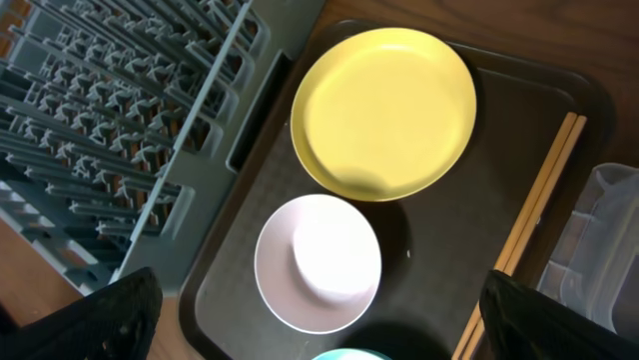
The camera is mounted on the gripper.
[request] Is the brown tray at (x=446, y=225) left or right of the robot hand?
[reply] The answer is right.
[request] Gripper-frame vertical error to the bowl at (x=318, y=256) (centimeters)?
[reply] The up/down move of the end effector in its own frame that lines it up with the bowl at (x=318, y=256) is 13.8 cm down.
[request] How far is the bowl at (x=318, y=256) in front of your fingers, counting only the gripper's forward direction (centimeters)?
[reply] Approx. 19.5 cm.
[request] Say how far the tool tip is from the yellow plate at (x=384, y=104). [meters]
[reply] I'd put it at 0.282 m.
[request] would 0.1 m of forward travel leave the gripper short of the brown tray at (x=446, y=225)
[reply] yes
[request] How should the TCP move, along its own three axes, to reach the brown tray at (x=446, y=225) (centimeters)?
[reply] The gripper should go 11.8 cm right, 9.1 cm down and 18.2 cm forward.
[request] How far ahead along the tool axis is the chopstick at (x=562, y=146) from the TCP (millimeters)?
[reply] 192 mm along the approach axis.
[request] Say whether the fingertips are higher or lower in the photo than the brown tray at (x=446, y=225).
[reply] In the photo, the fingertips appear lower than the brown tray at (x=446, y=225).
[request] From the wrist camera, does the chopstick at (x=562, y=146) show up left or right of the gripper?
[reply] Right!
